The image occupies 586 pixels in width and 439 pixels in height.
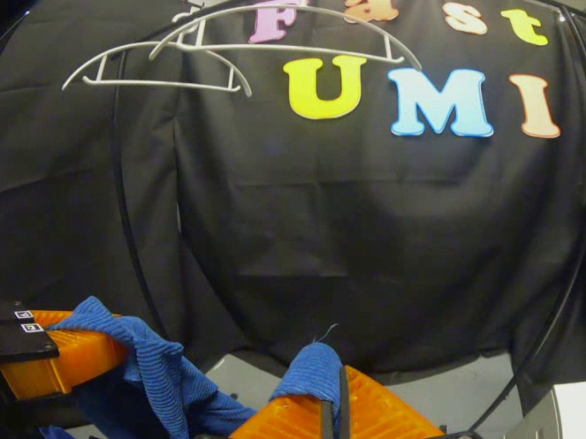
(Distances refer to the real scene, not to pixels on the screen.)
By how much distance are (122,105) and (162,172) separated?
0.351m

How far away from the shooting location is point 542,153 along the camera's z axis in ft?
2.230

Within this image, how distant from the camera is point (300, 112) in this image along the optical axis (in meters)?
0.939

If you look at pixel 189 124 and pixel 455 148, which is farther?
pixel 189 124

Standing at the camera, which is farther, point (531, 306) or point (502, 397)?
point (531, 306)

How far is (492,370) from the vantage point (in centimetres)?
89.2

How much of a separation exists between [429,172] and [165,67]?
1155 mm

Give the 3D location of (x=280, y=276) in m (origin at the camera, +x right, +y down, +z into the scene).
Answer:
(-0.051, 0.246, 1.073)

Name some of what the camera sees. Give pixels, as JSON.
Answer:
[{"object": "cloth", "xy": [311, 371]}]

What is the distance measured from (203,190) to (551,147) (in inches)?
53.09

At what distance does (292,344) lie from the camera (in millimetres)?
1126

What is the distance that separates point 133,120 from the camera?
0.863 metres

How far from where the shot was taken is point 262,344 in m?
1.209

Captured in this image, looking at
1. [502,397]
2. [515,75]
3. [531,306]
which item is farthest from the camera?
[531,306]

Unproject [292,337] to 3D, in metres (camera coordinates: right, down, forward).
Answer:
(-0.017, 0.572, 1.116)

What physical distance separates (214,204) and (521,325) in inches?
56.49

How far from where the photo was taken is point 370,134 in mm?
877

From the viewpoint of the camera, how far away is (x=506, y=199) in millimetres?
755
